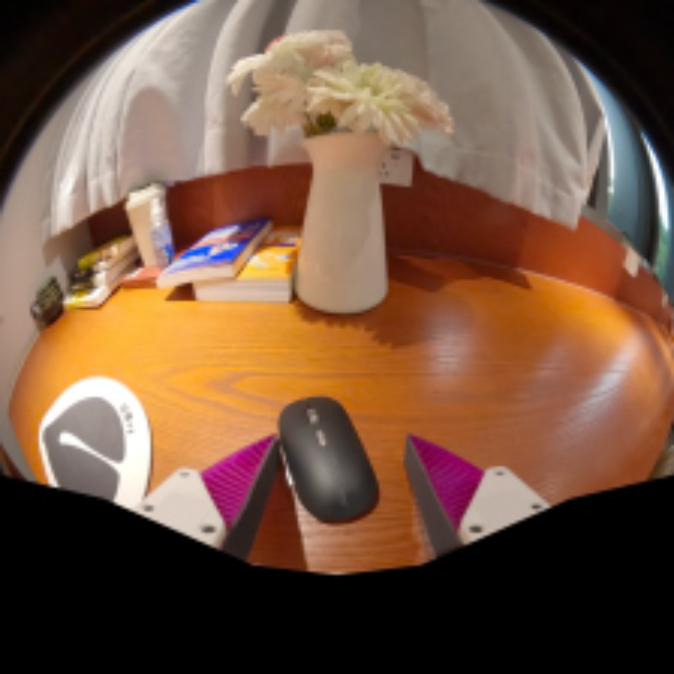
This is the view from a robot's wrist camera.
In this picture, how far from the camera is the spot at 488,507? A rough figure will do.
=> 3 in
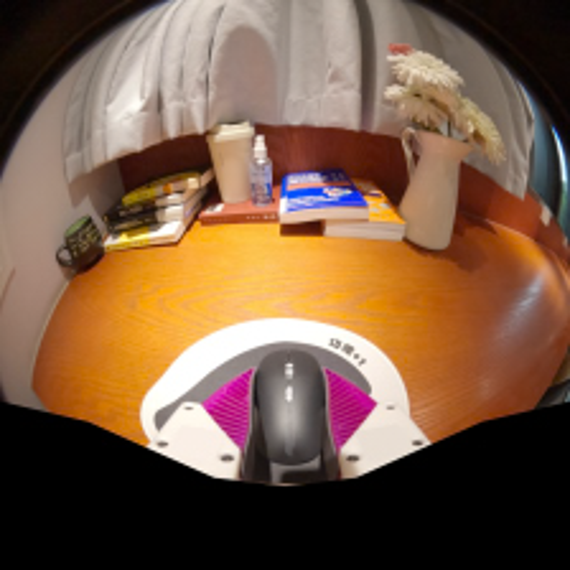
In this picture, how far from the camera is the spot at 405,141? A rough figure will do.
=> 13 in
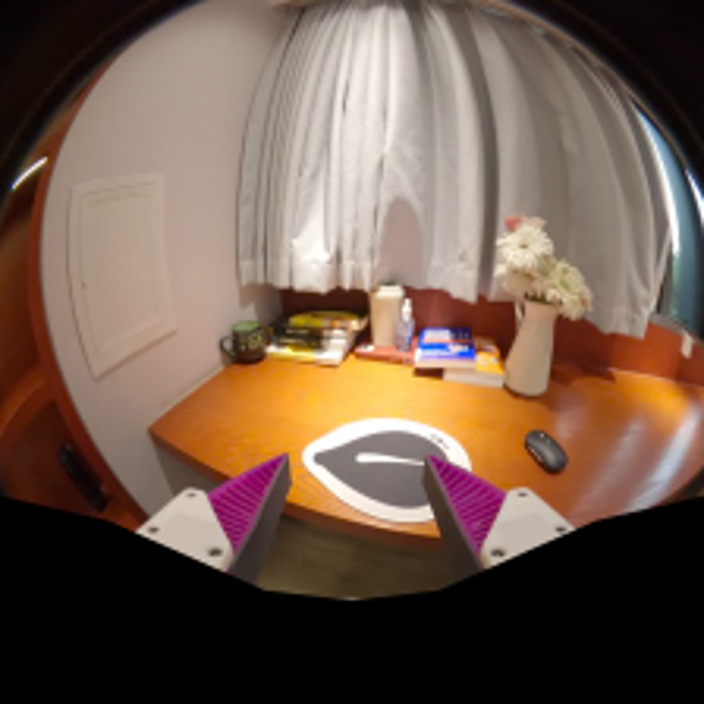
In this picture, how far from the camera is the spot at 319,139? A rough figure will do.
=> 20 in
